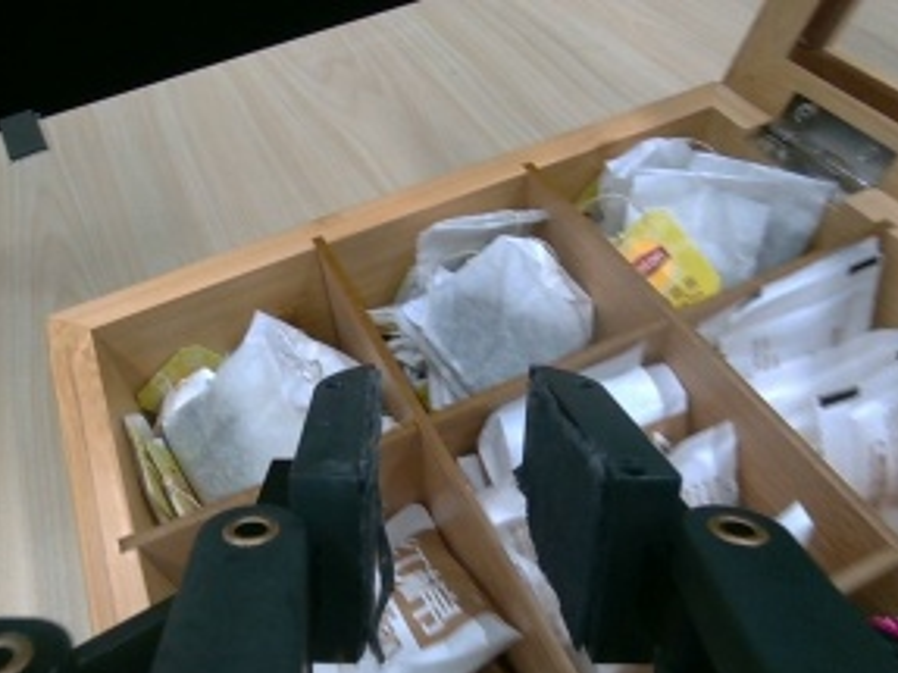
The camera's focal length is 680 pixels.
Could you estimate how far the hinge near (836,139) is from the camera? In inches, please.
Roughly 7.9 in.

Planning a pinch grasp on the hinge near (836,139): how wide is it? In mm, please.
My estimate is 18 mm.

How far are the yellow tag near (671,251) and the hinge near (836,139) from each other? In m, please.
They're about 0.061 m apart.

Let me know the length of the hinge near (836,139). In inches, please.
Best guess, 1.4 in.

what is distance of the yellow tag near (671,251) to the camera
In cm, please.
19.8 cm, roughly.

